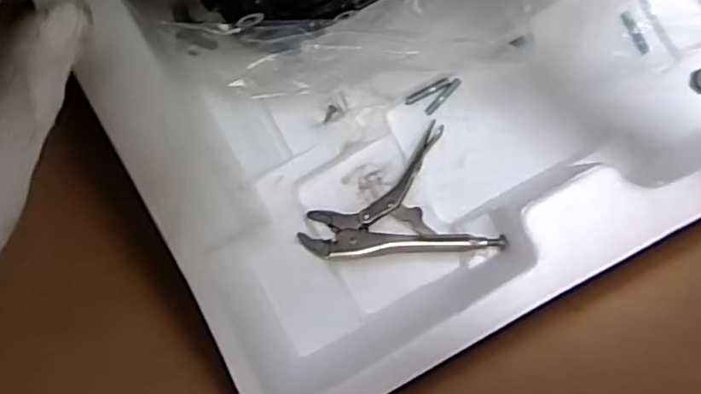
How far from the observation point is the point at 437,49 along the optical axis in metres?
0.558

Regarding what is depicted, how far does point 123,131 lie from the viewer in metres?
0.438

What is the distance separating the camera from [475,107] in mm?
595

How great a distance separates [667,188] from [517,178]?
187 mm

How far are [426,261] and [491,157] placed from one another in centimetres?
12.3

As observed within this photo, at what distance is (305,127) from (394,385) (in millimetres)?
244

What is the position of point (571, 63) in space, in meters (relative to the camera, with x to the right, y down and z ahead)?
(0.218, -0.131, 0.598)

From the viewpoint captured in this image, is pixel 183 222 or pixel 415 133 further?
pixel 415 133

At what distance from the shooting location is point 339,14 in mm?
473

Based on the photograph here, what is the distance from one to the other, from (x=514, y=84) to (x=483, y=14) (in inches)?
3.30

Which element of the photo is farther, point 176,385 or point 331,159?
point 331,159

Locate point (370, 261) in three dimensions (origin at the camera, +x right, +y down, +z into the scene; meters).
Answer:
(0.019, 0.062, 0.581)

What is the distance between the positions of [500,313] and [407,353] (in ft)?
0.238

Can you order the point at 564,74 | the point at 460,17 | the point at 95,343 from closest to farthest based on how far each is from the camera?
the point at 95,343, the point at 460,17, the point at 564,74

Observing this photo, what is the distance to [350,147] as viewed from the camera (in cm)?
56.3

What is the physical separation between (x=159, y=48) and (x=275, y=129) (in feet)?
0.454

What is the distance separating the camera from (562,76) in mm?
601

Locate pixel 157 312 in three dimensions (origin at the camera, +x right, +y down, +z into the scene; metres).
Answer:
(-0.128, 0.077, 0.403)

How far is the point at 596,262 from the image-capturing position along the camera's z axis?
0.425m

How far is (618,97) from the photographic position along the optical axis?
604mm

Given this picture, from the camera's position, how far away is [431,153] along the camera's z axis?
23.27 inches

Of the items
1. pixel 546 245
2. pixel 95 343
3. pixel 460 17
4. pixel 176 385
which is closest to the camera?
pixel 95 343

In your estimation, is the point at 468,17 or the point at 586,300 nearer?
the point at 586,300
